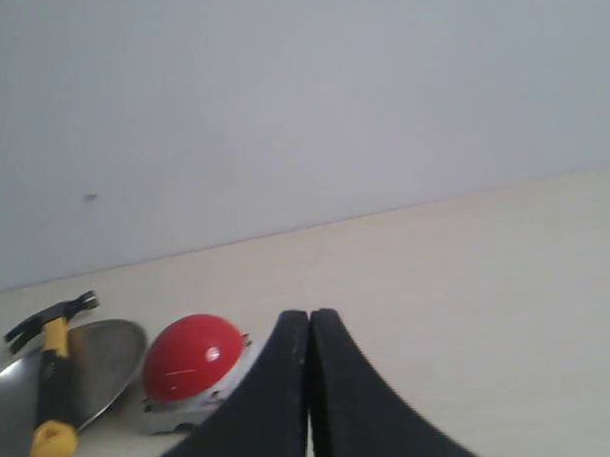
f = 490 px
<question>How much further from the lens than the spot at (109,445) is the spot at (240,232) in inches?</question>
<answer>11.3</answer>
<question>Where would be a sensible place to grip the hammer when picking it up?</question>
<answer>By its handle</answer>
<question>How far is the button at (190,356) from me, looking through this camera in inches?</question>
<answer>16.3</answer>
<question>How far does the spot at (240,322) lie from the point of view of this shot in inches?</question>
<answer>21.6</answer>
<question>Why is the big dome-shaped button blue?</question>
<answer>The dome-shaped button is actually red, not blue.</answer>
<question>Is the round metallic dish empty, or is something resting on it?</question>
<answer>A hammer is resting on it</answer>
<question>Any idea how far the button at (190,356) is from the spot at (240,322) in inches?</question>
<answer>5.4</answer>
